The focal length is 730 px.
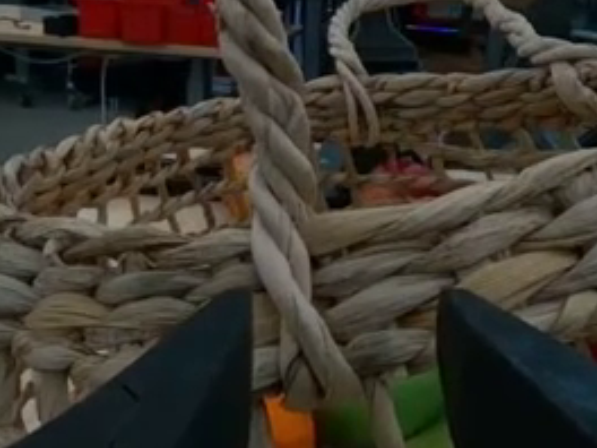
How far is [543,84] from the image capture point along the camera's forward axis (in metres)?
0.309

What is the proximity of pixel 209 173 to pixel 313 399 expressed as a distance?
220 mm

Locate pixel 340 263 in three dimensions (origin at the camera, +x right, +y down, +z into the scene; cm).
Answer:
(0.7, 0.7, 12.7)

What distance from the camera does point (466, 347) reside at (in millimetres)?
93

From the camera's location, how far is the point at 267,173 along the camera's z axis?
12.4cm

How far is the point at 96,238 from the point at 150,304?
0.018 metres

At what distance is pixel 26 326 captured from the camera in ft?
0.453

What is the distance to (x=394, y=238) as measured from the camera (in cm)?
13.1

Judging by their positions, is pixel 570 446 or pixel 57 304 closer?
pixel 570 446

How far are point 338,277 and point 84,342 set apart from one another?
0.163ft

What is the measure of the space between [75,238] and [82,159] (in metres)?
0.148

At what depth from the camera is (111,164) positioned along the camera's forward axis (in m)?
0.293

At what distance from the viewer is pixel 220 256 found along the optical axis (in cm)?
13.3

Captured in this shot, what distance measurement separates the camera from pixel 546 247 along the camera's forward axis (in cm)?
13.3

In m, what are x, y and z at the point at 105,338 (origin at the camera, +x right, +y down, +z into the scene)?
(-0.036, 0.021, 0.135)

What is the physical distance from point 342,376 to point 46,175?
7.19 inches

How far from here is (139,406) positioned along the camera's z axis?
6.9cm

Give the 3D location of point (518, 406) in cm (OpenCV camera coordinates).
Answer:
(2.4, 1.9, 7.9)

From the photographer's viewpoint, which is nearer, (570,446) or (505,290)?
(570,446)

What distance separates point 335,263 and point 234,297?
1.23 inches
